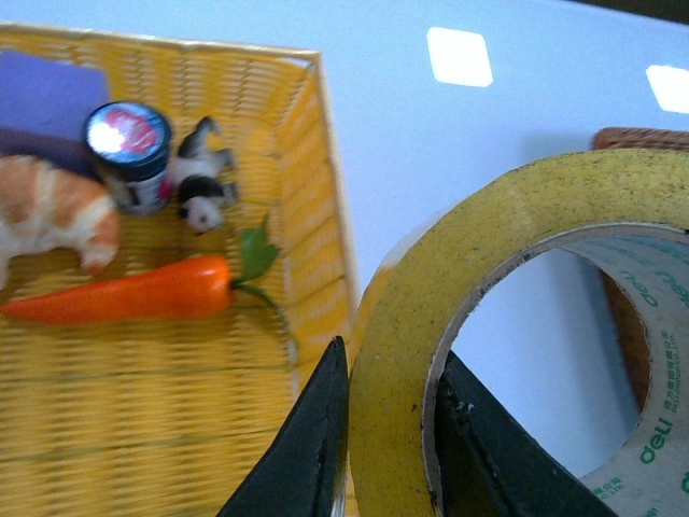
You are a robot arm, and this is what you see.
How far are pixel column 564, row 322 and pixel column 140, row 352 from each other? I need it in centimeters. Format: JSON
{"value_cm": 35.5}
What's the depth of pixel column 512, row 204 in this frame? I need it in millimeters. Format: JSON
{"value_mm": 86}
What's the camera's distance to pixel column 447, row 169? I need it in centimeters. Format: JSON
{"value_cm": 41.7}
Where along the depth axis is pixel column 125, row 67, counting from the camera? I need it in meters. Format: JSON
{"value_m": 0.300}
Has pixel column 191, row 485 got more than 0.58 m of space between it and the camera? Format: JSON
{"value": false}
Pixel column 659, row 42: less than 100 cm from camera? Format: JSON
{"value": true}
